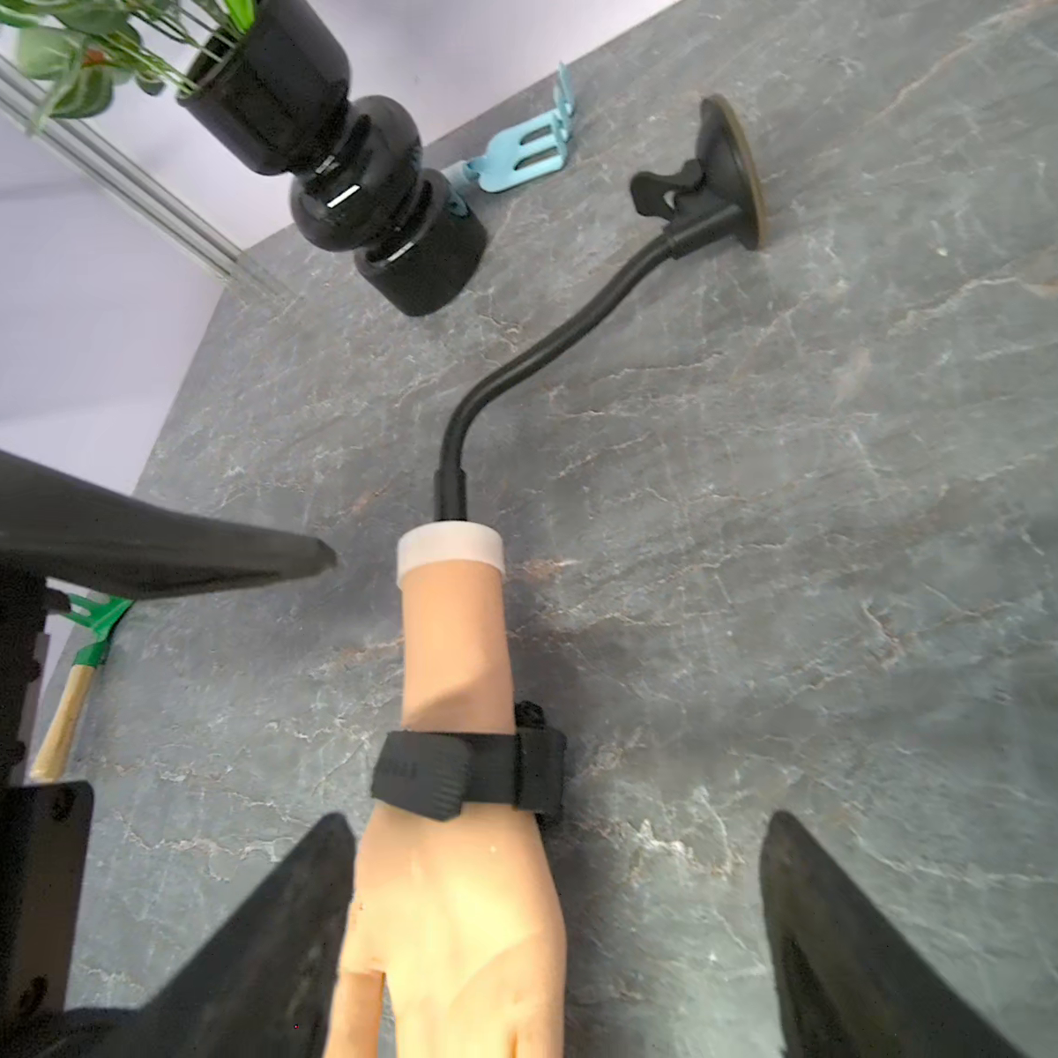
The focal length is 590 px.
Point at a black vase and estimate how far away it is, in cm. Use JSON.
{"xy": [266, 97], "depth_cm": 33.1}
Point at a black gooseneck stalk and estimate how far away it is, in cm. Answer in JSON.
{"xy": [707, 200], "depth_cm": 29.0}
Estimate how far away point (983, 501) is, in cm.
20.5
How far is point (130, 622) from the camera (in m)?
0.523
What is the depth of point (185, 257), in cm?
75.3
